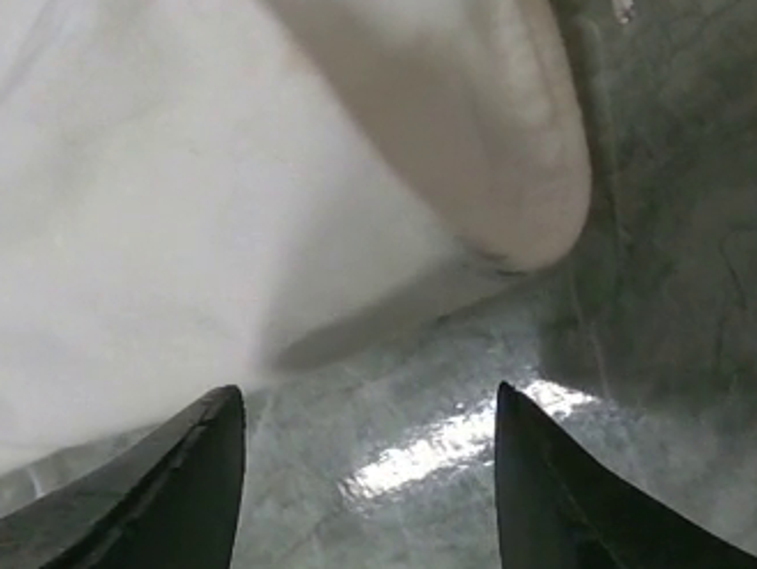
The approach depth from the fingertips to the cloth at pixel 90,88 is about 1.8 inches.
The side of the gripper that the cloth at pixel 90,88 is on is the left.
